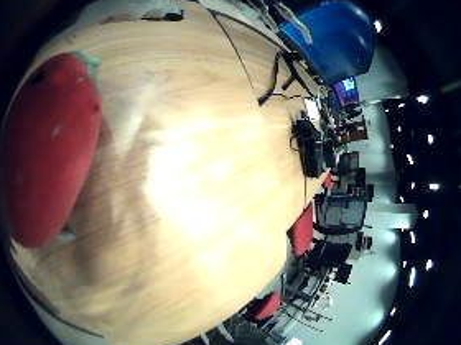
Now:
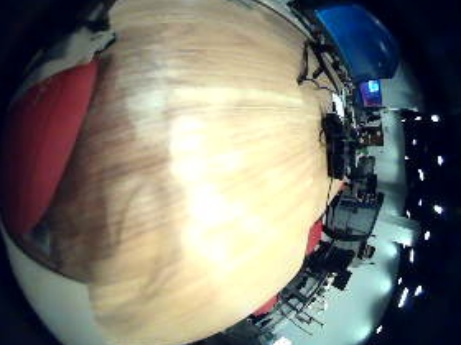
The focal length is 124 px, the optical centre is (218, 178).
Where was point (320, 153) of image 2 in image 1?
[292, 158]
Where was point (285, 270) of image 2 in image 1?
[270, 263]
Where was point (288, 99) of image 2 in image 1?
[250, 121]
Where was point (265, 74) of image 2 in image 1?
[228, 105]
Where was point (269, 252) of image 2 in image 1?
[246, 244]
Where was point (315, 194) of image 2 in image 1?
[291, 195]
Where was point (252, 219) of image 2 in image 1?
[226, 216]
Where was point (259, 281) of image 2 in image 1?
[244, 273]
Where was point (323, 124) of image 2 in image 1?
[294, 130]
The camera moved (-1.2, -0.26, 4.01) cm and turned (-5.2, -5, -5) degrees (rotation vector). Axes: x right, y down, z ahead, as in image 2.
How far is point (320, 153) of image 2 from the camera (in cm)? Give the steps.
Same point in image 1: (292, 158)
Lens distortion: too large to triangulate
Depth ≈ 25.6 cm
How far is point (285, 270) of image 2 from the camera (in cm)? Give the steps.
Same point in image 1: (270, 263)
Lens distortion: too large to triangulate
Depth ≈ 16.1 cm
